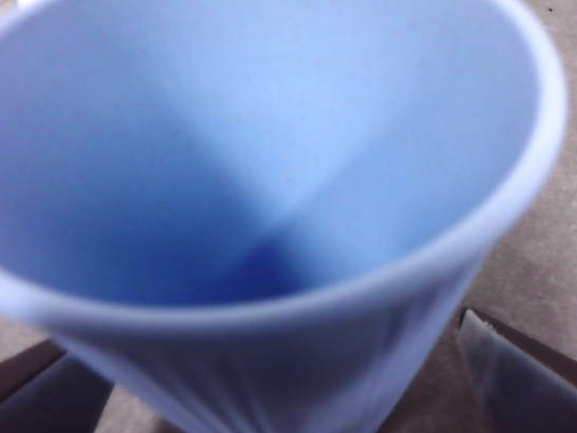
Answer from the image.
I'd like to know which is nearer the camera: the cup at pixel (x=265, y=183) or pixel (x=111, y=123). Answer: pixel (x=111, y=123)
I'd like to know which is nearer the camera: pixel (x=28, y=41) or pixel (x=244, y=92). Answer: pixel (x=28, y=41)
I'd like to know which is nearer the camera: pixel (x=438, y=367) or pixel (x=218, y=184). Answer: pixel (x=218, y=184)
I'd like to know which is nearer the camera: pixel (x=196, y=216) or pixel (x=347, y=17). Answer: pixel (x=347, y=17)
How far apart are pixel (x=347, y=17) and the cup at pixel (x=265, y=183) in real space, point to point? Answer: 0.044 metres
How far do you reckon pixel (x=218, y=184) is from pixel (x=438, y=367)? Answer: 0.086 metres
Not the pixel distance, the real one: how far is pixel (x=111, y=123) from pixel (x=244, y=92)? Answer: 0.030 metres
